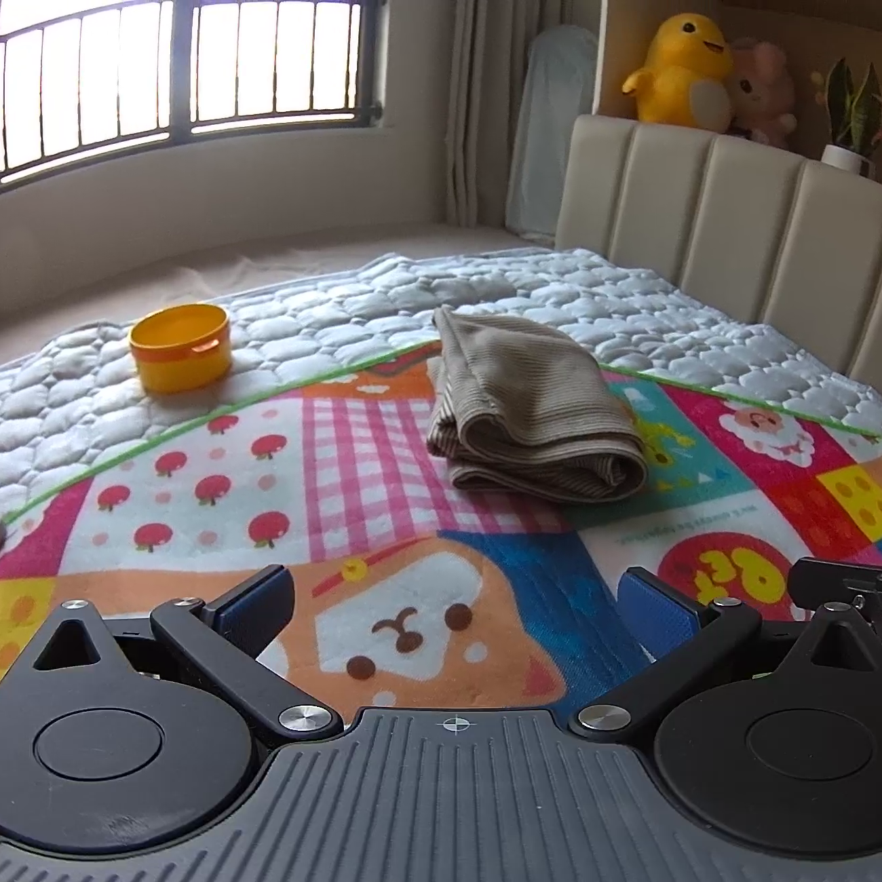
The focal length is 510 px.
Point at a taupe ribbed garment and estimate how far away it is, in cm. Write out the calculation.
Location: (526, 412)
Opposite edges: (437, 396), (631, 420)
Apparent size = √((631 − 437)² + (420 − 396)²) = 195 px
Physical size ≈ 15.2 cm
Depth = focal length × physical size ÷ apparent size = 510 × 15.2 ÷ 195 = 39.8 cm
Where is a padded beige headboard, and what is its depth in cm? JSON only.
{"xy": [872, 280], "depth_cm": 56.3}
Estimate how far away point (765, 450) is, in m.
0.453
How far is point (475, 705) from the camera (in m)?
0.244
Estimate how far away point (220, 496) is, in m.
0.357
